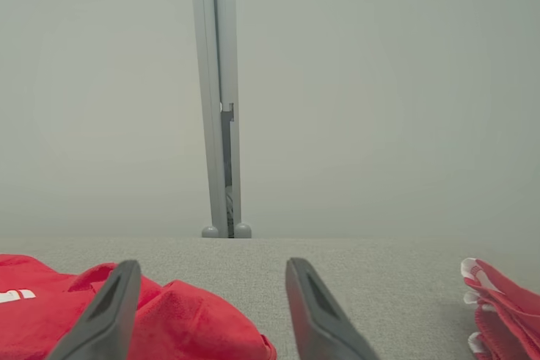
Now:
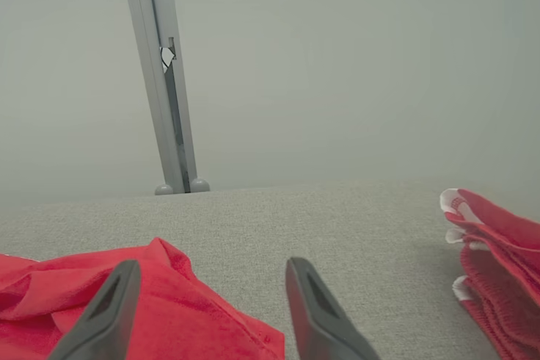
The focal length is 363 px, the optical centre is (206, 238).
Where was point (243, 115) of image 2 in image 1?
[288, 171]
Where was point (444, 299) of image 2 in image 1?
[460, 350]
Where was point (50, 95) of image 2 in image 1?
[122, 142]
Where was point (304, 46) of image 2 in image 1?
[348, 116]
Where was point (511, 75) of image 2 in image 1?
out of view
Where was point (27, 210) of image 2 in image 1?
[101, 241]
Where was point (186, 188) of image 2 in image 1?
[230, 231]
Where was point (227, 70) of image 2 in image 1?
[277, 132]
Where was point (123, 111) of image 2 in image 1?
[182, 160]
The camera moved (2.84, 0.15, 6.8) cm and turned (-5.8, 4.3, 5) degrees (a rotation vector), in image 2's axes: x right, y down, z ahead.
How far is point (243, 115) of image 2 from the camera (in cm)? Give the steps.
Same point in image 1: (288, 171)
Lens distortion: small
Corrected for the turn = (288, 171) rotated by (5.8, -4.3, -5) degrees = (254, 127)
Shift in y = 127 − 115 = 12 px
Pixels from centre = 127 − 238 = -111 px
Depth = (focal length × move down − pixels from centre × move ahead) / shift = (363 × 0.15 − (-111) × 6.8) / 12 = (54.45 − (-754.8)) / 12 = 809.25 / 12 = 67.4 cm
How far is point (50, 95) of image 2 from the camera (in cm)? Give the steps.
Same point in image 1: (122, 142)
Lens distortion: small
Corrected for the turn = (122, 142) rotated by (5.8, -4.3, -5) degrees = (79, 108)
Shift in x = 79 − 50 = 29 px
Pixels from centre = 79 − 206 = -127 px
Depth = (focal length × move right − pixels from centre × move ahead) / shift = (363 × 2.84 − (-127) × 6.8) / 29 = (1030.92 − (-863.6)) / 29 = 1894.52 / 29 = 65.3 cm
